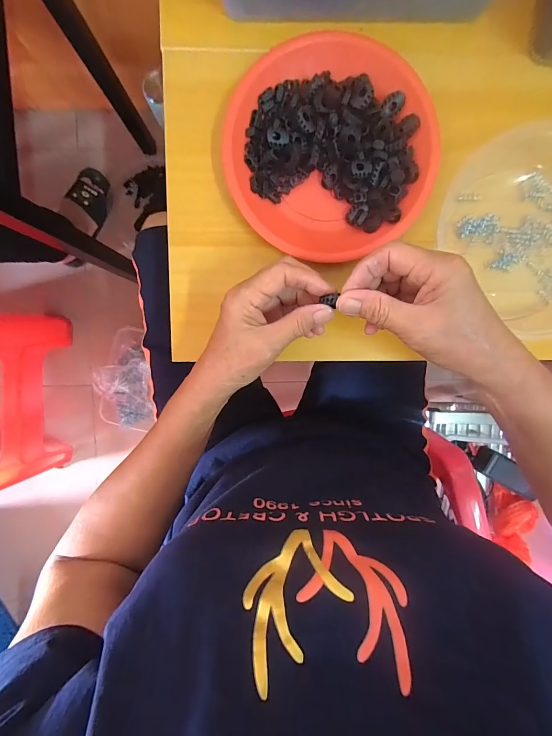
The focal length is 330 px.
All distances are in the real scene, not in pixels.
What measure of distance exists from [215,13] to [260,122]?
0.357 feet

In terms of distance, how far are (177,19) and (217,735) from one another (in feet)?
1.66

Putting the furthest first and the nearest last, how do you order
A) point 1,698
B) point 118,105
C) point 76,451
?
point 76,451
point 118,105
point 1,698

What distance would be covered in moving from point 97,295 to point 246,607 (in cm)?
88.8

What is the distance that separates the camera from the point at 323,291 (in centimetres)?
26.3

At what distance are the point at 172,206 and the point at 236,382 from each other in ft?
0.64

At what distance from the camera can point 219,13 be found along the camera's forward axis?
0.31 meters

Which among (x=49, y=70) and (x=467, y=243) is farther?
(x=49, y=70)

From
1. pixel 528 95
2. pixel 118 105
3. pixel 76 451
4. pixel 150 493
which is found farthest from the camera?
pixel 76 451

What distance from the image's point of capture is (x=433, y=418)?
70.0 cm

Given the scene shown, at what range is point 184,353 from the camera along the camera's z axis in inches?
13.82

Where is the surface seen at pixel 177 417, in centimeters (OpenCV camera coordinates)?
(-8.6, 4.3, 28.6)

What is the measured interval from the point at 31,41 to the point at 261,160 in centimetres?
69.1

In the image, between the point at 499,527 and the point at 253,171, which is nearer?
the point at 253,171

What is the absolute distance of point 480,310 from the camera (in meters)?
0.22

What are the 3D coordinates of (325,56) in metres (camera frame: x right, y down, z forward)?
(0.046, -0.285, 0.301)

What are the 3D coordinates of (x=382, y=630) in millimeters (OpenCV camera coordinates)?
(51, 127, 159)

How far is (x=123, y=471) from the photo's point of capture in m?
0.31

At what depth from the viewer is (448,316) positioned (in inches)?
8.79

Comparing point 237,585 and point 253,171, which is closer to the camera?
point 237,585

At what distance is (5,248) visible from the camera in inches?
21.83

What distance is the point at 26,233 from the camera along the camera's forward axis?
42.4 centimetres
